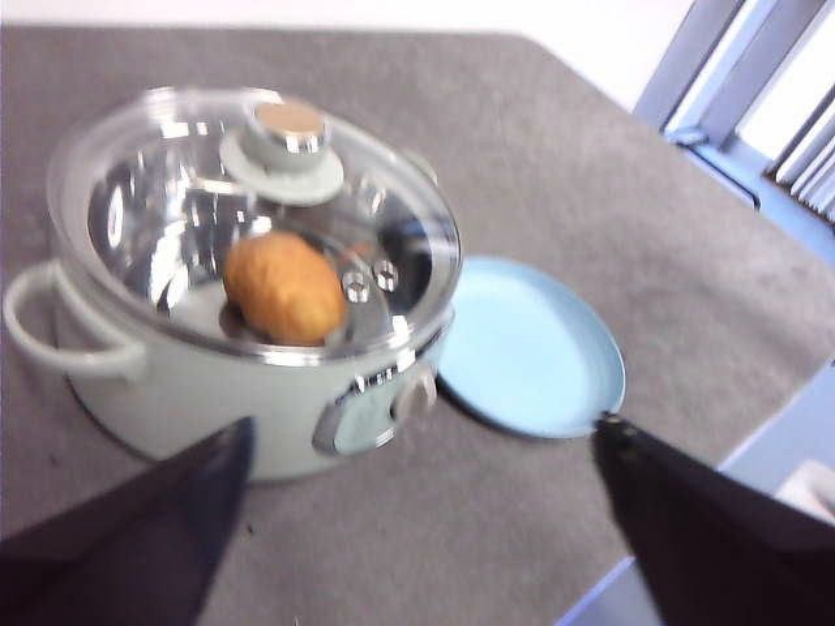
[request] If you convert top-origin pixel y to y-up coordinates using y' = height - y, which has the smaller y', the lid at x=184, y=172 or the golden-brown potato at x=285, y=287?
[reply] the golden-brown potato
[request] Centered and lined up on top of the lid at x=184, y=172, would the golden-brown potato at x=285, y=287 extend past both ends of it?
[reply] no
